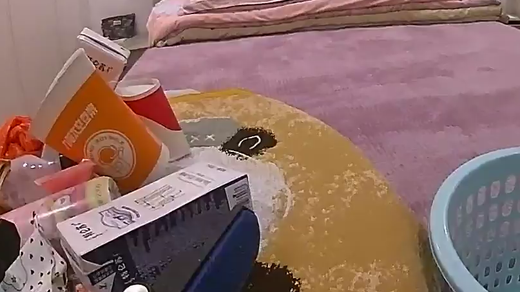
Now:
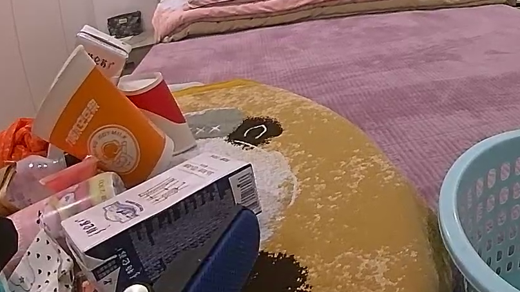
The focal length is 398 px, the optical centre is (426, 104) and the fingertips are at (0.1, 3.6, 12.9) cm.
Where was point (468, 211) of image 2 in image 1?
[458, 227]
